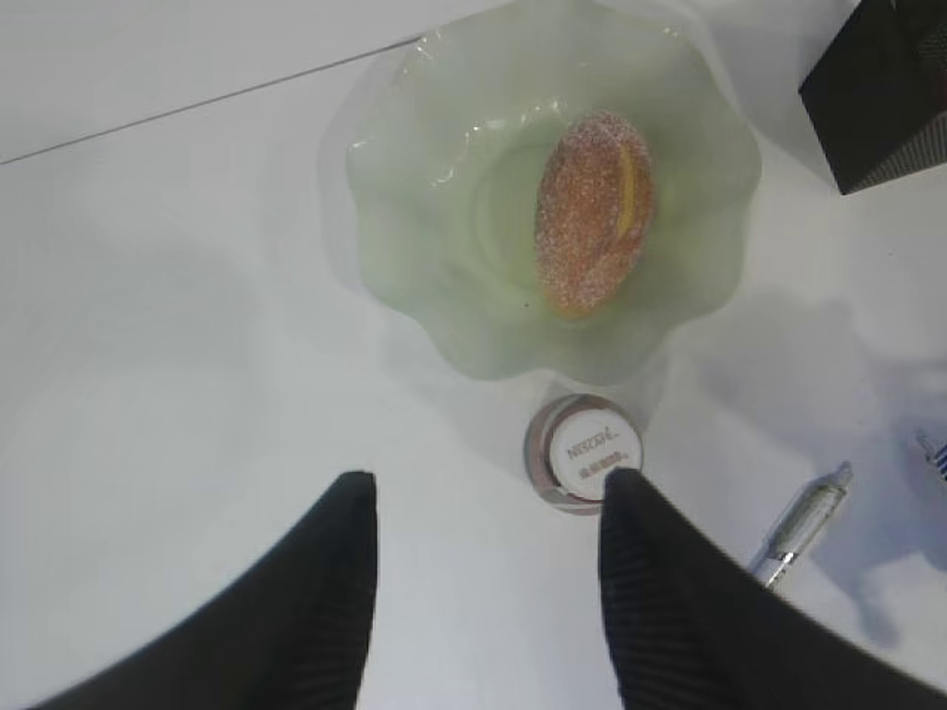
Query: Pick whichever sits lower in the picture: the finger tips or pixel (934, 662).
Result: pixel (934, 662)
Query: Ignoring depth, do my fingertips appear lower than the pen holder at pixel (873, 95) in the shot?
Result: yes
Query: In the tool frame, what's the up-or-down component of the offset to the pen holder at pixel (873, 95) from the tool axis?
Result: up by 5.1 centimeters
